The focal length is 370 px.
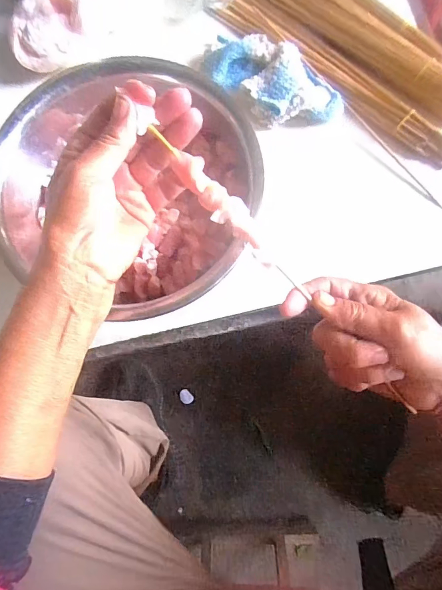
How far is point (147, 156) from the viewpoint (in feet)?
0.853

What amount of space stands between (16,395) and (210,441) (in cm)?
56.4

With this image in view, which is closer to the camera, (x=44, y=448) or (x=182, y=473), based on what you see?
(x=44, y=448)

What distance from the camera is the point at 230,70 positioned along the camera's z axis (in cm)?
39.5

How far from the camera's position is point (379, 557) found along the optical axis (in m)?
0.418

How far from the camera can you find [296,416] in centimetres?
75.8

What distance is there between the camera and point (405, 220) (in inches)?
15.19

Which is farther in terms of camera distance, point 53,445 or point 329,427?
point 329,427

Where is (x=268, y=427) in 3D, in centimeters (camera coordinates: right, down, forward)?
(9.6, 26.6, 75.1)

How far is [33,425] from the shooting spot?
0.807ft

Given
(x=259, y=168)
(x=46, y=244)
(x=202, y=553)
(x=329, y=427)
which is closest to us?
(x=46, y=244)

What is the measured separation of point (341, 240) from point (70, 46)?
13.73 inches

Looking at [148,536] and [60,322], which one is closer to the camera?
[60,322]

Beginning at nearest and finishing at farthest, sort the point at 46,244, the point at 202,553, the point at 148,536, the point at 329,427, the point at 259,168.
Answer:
the point at 46,244
the point at 259,168
the point at 148,536
the point at 202,553
the point at 329,427

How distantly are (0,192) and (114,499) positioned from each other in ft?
0.939

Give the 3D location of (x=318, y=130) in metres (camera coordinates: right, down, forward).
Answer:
(0.102, -0.172, 0.391)

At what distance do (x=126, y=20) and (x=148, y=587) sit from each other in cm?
56.0

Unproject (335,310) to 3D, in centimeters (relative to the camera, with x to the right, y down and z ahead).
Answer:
(7.8, 1.1, 25.4)

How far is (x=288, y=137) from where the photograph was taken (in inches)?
15.59

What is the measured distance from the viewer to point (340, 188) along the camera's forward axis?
15.76 inches

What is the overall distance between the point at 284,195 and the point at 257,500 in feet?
1.926

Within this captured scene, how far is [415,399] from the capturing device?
26.6 cm

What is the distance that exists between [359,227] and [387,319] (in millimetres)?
181
